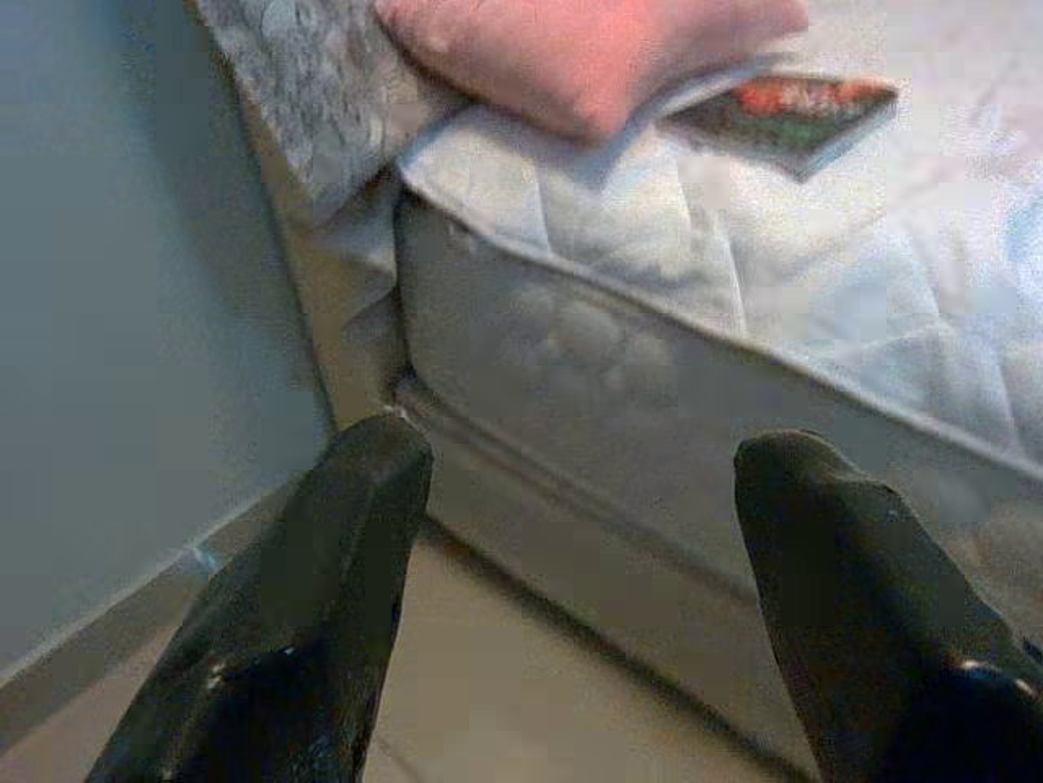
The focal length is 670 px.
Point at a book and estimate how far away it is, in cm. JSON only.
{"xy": [787, 121], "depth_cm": 58.2}
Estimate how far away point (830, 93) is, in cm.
63.3
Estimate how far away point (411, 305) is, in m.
0.695
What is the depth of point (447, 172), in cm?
60.0
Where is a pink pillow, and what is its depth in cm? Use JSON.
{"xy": [571, 64], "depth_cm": 53.1}
